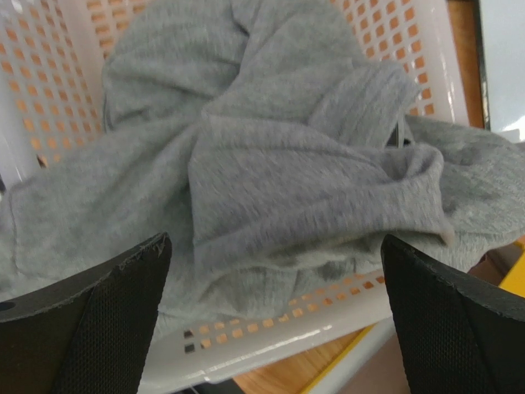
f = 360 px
Direction to move the white basket at (30,41) so it's aligned with the gripper (right/left, image frame)?
A: right
B: left
Answer:
A
Does the gripper overshoot the white basket at (30,41) with its fingertips when it advances 0.089 m in its pointing direction?
A: Yes
B: No
Answer:
B
